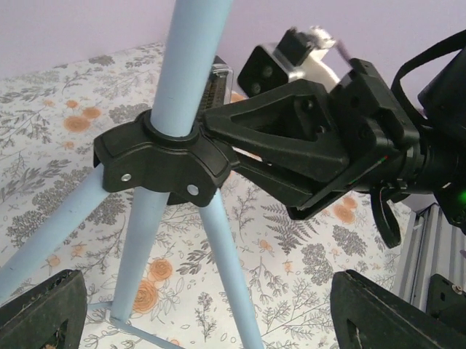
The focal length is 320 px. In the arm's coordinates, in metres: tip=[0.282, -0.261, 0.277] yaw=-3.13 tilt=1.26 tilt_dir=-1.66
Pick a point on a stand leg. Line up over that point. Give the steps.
Stand leg: at (214, 217)
Where the gripper would land: below the picture
Error right in the picture ≈ 0.015 m
Error up in the picture ≈ 0.059 m
Picture right, in the arm's axes = (cos(yaw), sin(yaw)) = (cos(-3.13), sin(-3.13)) = (-1.000, -0.012)
Picture up, in the arm's axes = (-sin(yaw), cos(yaw)) = (0.012, -1.000)
Move = error right × picture right + error up × picture up = 0.015 × (-1.000, -0.012) + 0.059 × (0.012, -1.000) = (-0.014, -0.059) m
New position = tip + move = (0.282, -0.261) + (-0.014, -0.059) = (0.268, -0.320) m
Distance to move = √((-0.014)² + (-0.059)²) = 0.061 m
Lined up before moving (within 0.02 m)? 0.061 ≥ 0.02, so no
